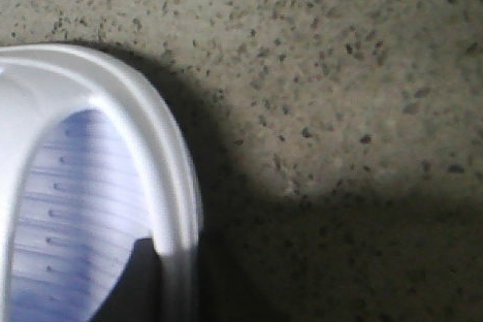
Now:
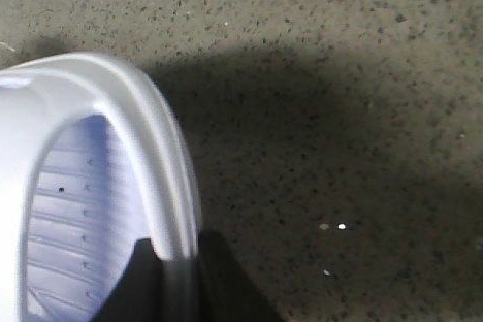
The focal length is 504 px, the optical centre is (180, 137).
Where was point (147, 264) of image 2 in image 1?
on the gripper
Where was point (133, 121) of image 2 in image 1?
moved
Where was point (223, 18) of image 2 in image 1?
out of view
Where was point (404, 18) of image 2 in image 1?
out of view
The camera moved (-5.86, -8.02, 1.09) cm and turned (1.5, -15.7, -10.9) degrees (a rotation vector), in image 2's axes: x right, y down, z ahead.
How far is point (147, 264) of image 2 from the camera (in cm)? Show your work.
Same point in image 1: it moves with the camera, so can't triangulate
Depth by eye ≈ 9.8 cm
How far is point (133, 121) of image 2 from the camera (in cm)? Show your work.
Same point in image 1: it moved, so can't triangulate
Depth by eye ≈ 11.6 cm
